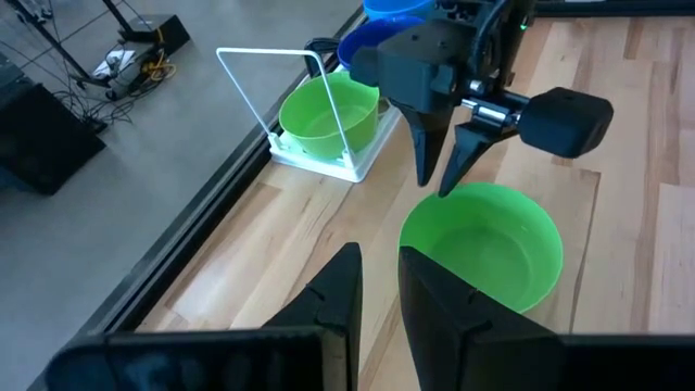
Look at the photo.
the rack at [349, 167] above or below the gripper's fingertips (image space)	Above.
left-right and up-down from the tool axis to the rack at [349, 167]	Left by 1.3 centimetres / down by 4.6 centimetres.
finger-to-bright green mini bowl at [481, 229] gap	23.5 centimetres.
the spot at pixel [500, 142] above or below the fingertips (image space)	Above.
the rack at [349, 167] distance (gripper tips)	28.7 centimetres.
